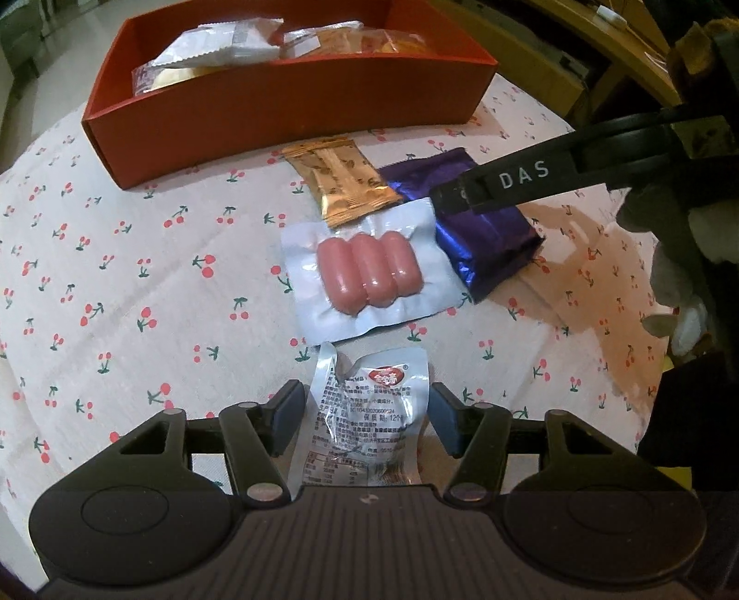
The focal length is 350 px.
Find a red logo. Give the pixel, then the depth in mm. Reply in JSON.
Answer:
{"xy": [386, 375], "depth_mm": 157}

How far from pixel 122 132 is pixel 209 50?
7.0 cm

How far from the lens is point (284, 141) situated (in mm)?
212

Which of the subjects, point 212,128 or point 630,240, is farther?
point 630,240

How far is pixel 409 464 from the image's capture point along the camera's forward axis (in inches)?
5.81

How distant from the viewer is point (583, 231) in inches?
9.51

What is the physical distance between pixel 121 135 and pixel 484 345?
24.9 cm

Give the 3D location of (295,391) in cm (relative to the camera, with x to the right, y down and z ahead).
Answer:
(-3.0, 3.1, 13.4)

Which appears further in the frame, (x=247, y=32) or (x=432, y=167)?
(x=432, y=167)

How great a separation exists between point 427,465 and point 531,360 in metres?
0.090

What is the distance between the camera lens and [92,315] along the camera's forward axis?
15.1cm

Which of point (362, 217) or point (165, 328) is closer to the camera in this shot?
point (165, 328)

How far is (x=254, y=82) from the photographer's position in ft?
0.513

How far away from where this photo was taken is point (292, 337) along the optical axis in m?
0.171

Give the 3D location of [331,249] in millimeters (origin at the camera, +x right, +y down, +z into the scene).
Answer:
(-21, -34, 179)

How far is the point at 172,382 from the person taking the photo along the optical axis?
0.151 metres

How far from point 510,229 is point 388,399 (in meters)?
0.130

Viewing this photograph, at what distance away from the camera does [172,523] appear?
0.046 m
